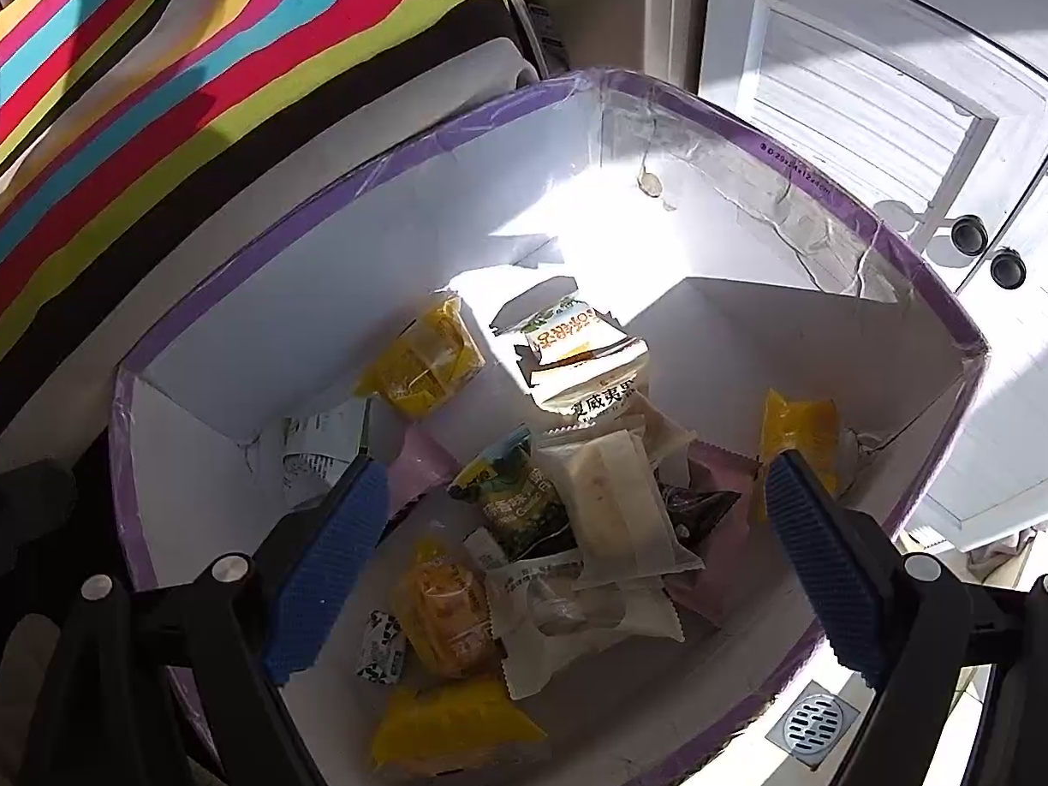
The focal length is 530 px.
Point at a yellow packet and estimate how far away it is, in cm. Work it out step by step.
Location: (431, 359)
Edge pixels: (399, 335), (453, 394)
Apparent span = √((453 − 399)² + (394 − 335)²) = 80 px
Physical span ≈ 4.3 cm
Depth = focal length × physical span / apparent span = 530 × 4.3 / 80 = 28.5 cm
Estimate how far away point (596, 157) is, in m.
0.31
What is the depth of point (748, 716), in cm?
11.0
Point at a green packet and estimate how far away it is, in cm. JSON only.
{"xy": [517, 498], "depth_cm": 23.5}
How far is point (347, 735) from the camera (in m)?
0.17
